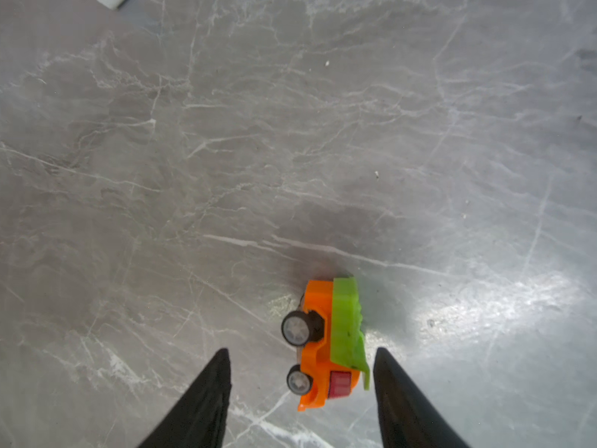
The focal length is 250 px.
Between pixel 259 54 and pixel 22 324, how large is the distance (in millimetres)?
250

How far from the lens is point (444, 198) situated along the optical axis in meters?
0.108

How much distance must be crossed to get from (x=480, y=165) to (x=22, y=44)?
0.886 ft

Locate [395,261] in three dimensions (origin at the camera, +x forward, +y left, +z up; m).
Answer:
(0.117, -0.046, -0.017)

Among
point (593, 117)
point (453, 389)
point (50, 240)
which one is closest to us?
point (593, 117)

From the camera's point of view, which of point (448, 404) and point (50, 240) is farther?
point (50, 240)

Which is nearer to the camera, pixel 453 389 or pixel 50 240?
pixel 453 389

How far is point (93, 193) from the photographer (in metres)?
0.160

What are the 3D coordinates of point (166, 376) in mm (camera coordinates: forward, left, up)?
(163, 84, -91)

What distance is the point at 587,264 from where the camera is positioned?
9.8 centimetres

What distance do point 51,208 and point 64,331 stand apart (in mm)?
82

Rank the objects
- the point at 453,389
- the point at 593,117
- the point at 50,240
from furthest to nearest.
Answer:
the point at 50,240, the point at 453,389, the point at 593,117

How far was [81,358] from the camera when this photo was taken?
181mm

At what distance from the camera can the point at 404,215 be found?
0.114 metres

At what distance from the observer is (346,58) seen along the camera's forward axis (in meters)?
0.112

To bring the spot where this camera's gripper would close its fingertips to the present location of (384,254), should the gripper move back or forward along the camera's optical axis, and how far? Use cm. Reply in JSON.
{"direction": "forward", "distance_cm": 2.2}

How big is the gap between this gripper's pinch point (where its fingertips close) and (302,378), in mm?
15

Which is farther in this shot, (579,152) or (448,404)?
(448,404)

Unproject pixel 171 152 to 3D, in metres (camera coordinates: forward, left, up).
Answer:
(0.142, 0.071, 0.038)

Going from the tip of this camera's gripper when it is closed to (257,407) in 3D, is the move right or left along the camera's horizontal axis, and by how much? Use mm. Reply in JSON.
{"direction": "left", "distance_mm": 26}

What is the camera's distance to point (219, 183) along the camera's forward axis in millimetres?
136

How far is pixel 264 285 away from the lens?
0.448ft

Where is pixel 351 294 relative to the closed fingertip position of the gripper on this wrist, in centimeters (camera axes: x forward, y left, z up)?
(0.7, -2.0, 2.2)

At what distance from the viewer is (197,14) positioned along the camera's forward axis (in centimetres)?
12.8

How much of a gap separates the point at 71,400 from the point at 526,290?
0.293m

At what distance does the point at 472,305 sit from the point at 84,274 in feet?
0.749

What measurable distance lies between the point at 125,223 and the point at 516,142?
0.205 m
